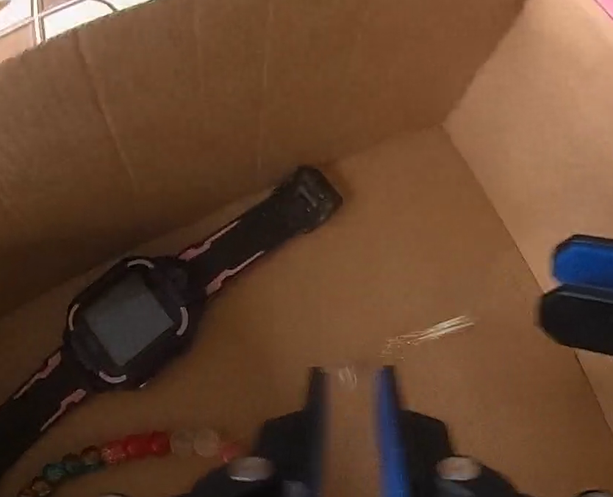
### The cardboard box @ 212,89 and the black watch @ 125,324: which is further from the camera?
black watch

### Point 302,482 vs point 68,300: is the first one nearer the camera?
Yes

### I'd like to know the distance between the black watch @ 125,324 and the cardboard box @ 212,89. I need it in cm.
8.8

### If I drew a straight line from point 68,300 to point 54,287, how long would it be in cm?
0.8

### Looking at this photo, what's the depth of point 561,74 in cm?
13.9

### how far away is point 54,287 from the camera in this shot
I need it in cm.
16.1

